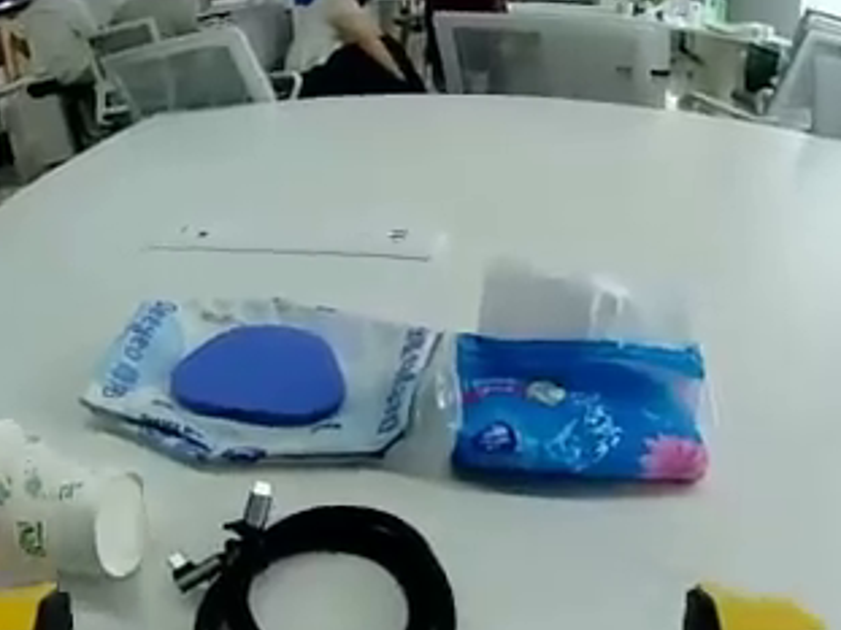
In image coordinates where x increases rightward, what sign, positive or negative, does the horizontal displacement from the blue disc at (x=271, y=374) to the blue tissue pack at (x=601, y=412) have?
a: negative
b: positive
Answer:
b
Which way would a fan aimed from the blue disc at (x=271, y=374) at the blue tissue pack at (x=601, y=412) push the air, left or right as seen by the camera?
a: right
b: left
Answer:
a
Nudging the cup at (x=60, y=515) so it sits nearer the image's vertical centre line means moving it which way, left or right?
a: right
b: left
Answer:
a
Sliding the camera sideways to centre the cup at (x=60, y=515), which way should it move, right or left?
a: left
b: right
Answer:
a
